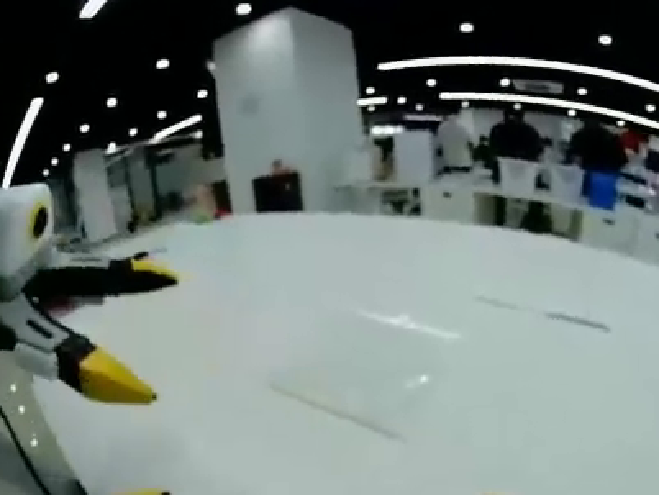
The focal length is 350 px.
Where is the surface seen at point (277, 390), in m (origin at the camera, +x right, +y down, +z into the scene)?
(-0.048, 0.131, 0.297)

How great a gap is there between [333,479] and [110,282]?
0.208 metres

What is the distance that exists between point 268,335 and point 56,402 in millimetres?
266

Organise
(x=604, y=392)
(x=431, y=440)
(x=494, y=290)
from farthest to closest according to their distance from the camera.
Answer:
(x=494, y=290)
(x=604, y=392)
(x=431, y=440)

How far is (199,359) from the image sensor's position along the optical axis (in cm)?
34.2

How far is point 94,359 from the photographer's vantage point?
129 mm

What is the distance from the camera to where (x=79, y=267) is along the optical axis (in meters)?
0.182

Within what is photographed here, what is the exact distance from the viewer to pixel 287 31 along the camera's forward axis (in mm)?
2074

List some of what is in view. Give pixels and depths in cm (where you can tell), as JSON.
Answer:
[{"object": "white pillar", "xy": [286, 108]}, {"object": "bag", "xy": [359, 386], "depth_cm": 30.3}]

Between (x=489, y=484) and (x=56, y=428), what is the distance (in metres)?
0.402

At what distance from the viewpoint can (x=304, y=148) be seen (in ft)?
7.549

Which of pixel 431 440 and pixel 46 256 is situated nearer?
pixel 46 256

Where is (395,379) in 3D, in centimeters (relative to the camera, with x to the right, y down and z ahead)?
(6.4, 12.4, 30.9)

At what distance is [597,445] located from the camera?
20.6cm

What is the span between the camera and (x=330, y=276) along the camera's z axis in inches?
20.66

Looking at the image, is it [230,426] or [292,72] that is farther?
[292,72]

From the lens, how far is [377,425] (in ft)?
0.840

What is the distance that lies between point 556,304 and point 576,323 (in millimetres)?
54
